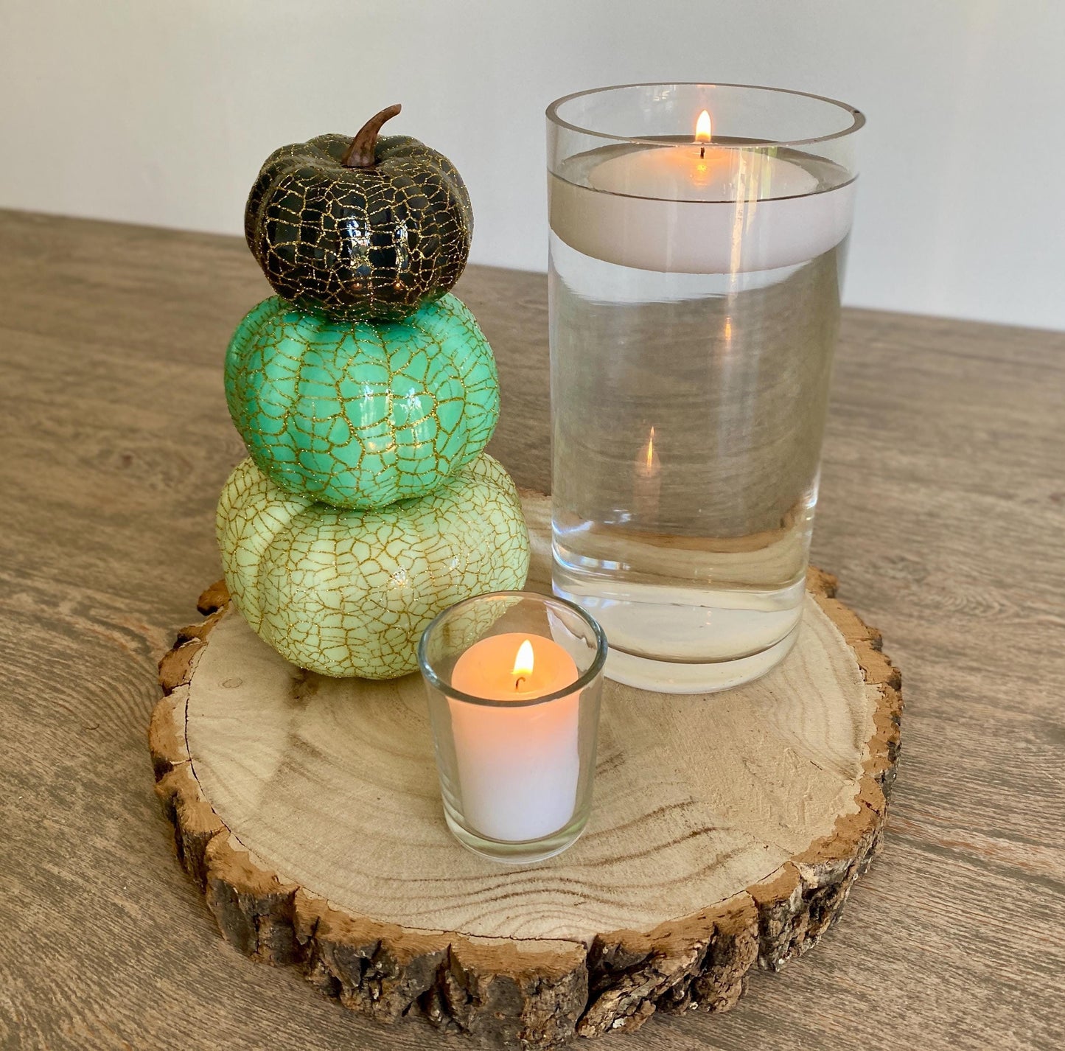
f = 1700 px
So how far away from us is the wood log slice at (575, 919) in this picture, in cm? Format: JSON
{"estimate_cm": 50.3}
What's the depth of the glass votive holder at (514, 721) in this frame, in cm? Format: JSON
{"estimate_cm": 49.9}
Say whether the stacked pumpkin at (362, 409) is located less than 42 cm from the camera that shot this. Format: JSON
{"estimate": false}
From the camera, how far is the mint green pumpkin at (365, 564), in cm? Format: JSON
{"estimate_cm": 56.0}
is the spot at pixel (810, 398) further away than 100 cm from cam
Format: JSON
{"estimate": false}
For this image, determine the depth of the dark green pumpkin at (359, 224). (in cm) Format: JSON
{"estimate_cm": 51.9}
